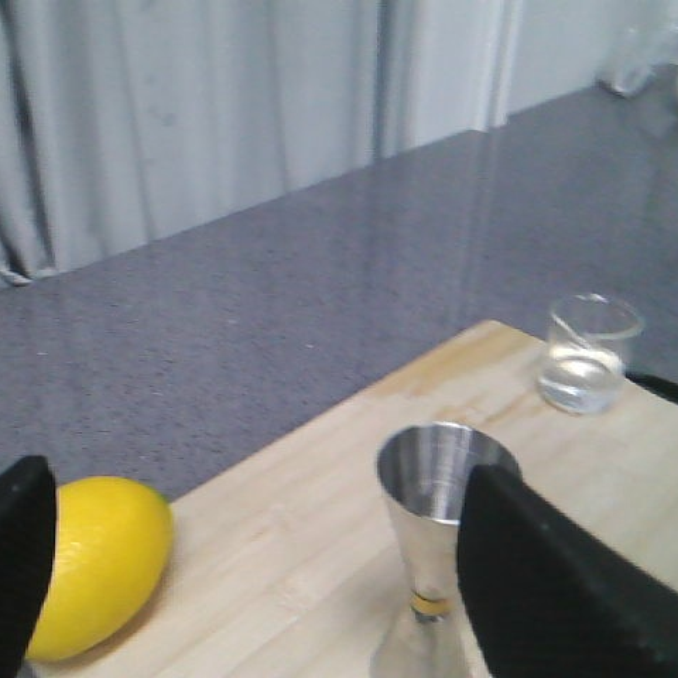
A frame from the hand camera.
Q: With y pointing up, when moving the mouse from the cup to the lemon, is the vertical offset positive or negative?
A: negative
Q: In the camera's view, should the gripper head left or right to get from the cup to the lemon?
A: left
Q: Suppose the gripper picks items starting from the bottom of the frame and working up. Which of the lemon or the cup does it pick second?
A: the cup
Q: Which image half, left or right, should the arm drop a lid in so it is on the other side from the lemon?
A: right
